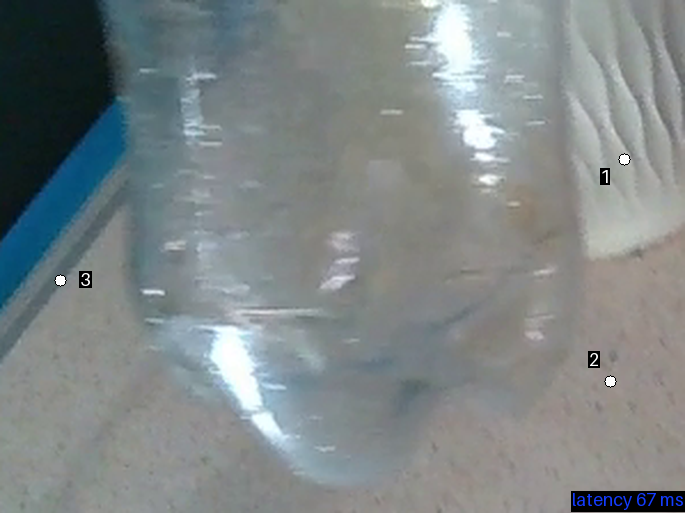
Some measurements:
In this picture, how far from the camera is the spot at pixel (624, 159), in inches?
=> That's 15.9 in.
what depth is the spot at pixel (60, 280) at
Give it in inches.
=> 27.7 in.
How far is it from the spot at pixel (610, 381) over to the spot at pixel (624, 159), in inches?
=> Around 4.7 in.
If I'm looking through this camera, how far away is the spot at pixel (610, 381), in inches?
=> About 17.6 in.
